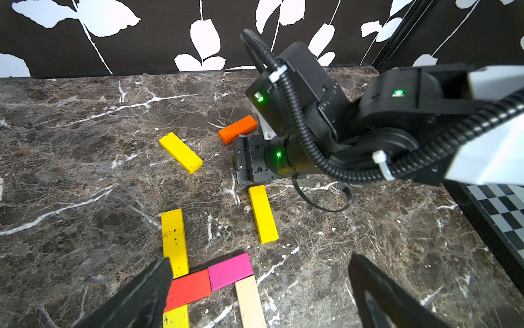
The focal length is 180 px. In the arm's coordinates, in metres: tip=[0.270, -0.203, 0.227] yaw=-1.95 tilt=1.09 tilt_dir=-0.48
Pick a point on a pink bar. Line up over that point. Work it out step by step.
Pink bar: pixel (230, 269)
Going straight down, the gripper lands at: (231, 285)
Gap right in the picture ≈ -0.003 m
Gap up in the picture ≈ 0.018 m
Picture right, in the arm's axes = (cos(yaw), sin(yaw)) = (cos(-1.95), sin(-1.95)) = (-0.370, -0.929)
Picture up, in the arm's axes = (-sin(yaw), cos(yaw)) = (0.929, -0.370)
Move = gap right × picture right + gap up × picture up = -0.003 × (-0.370, -0.929) + 0.018 × (0.929, -0.370) = (0.018, -0.004) m
Target = tip + move = (0.270, -0.203) + (0.018, -0.004) = (0.288, -0.207) m
Distance to move = √(0.018² + (-0.004)²) = 0.018 m
Lined up to begin with (within 0.02 m)? 0.018 < 0.02, so yes
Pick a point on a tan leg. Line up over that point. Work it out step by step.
Tan leg: pixel (249, 300)
Going straight down, the gripper lands at: (231, 285)
Gap right in the picture ≈ 0.026 m
Gap up in the picture ≈ -0.017 m
Picture right, in the arm's axes = (cos(yaw), sin(yaw)) = (cos(-1.95), sin(-1.95)) = (-0.370, -0.929)
Picture up, in the arm's axes = (-sin(yaw), cos(yaw)) = (0.929, -0.370)
Move = gap right × picture right + gap up × picture up = 0.026 × (-0.370, -0.929) + (-0.017) × (0.929, -0.370) = (-0.025, -0.018) m
Target = tip + move = (0.270, -0.203) + (-0.025, -0.018) = (0.245, -0.221) m
Distance to move = √((-0.025)² + (-0.018)²) = 0.031 m
Lined up to begin with (within 0.02 m)? 0.031 ≥ 0.02, so no
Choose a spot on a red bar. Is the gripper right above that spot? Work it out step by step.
Red bar: pixel (188, 288)
Going straight down, the gripper lands at: (231, 285)
Gap right in the picture ≈ -0.056 m
Gap up in the picture ≈ -0.004 m
Picture right, in the arm's axes = (cos(yaw), sin(yaw)) = (cos(-1.95), sin(-1.95)) = (-0.370, -0.929)
Picture up, in the arm's axes = (-sin(yaw), cos(yaw)) = (0.929, -0.370)
Move = gap right × picture right + gap up × picture up = -0.056 × (-0.370, -0.929) + (-0.004) × (0.929, -0.370) = (0.017, 0.054) m
Target = tip + move = (0.270, -0.203) + (0.017, 0.054) = (0.287, -0.149) m
Distance to move = √(0.017² + 0.054²) = 0.057 m
Lined up (within 0.02 m)? 0.057 ≥ 0.02, so no
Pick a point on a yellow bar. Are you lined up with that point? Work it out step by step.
Yellow bar: pixel (174, 241)
Going straight down, the gripper lands at: (231, 285)
Gap right in the picture ≈ -0.087 m
Gap up in the picture ≈ 0.050 m
Picture right, in the arm's axes = (cos(yaw), sin(yaw)) = (cos(-1.95), sin(-1.95)) = (-0.370, -0.929)
Picture up, in the arm's axes = (-sin(yaw), cos(yaw)) = (0.929, -0.370)
Move = gap right × picture right + gap up × picture up = -0.087 × (-0.370, -0.929) + 0.050 × (0.929, -0.370) = (0.079, 0.062) m
Target = tip + move = (0.270, -0.203) + (0.079, 0.062) = (0.349, -0.141) m
Distance to move = √(0.079² + 0.062²) = 0.100 m
Lined up (within 0.02 m)? 0.100 ≥ 0.02, so no
